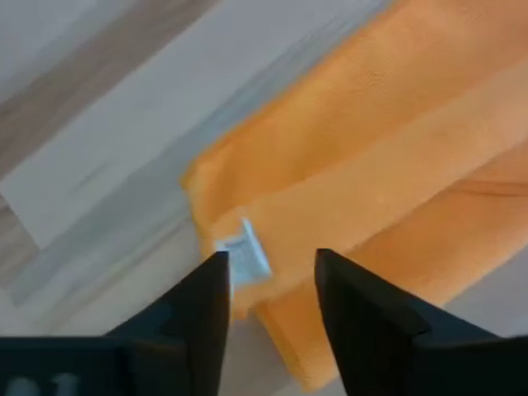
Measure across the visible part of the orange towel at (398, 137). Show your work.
True size ≈ 12.9 cm
Edge pixels: (337, 50), (491, 268)
Size in pixels = sqrt((491 - 337)^2 + (268 - 50)^2) = 267 px
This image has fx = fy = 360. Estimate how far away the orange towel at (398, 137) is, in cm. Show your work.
Distance from the camera = focal length * true size / size in pixels = 360 * 12.9 / 267 = 17.4 cm
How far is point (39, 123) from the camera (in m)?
0.194
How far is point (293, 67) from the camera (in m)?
0.188
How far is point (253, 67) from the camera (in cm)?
18.9
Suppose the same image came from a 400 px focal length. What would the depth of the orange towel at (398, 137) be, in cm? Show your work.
Distance from the camera = focal length * true size / size in pixels = 400 * 12.9 / 267 = 19.3 cm
